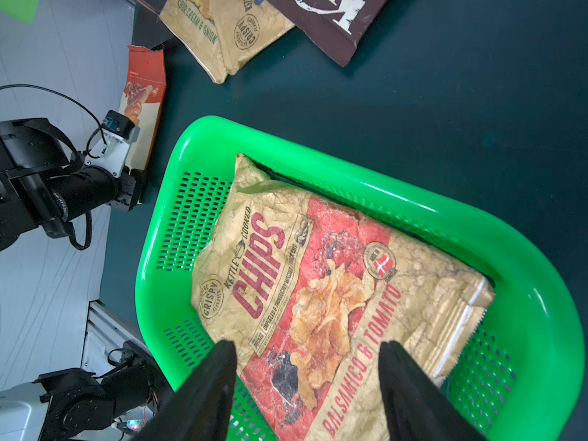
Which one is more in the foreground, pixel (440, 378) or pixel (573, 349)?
Pixel (573, 349)
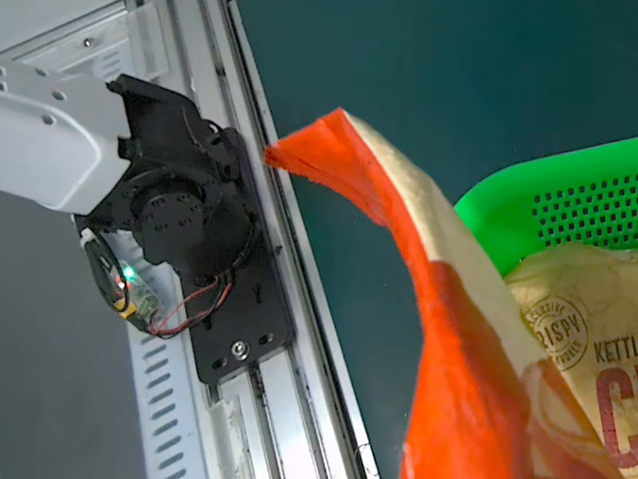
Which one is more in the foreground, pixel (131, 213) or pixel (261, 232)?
Pixel (131, 213)
